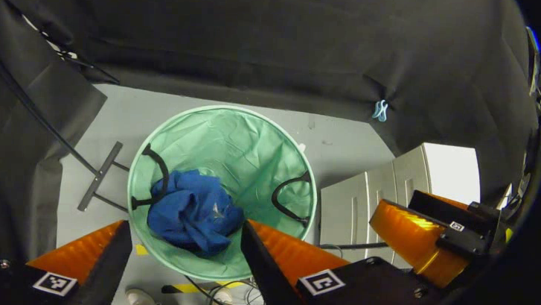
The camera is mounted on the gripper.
Looking at this photo, what's the depth of the point at <11, 109>?
[1] 8.2 in
[2] 14.9 in
Answer: [2] 14.9 in
Of the point at <9, 51> and the point at <14, 128>, is the latter farther from the camera?
[1] Yes
[2] No
Answer: [1] Yes
If I'm looking through this camera, how far away is the point at <11, 107>?
[1] 31.8 in
[2] 14.8 in
[3] 6.9 in
[4] 68.4 in
Answer: [2] 14.8 in
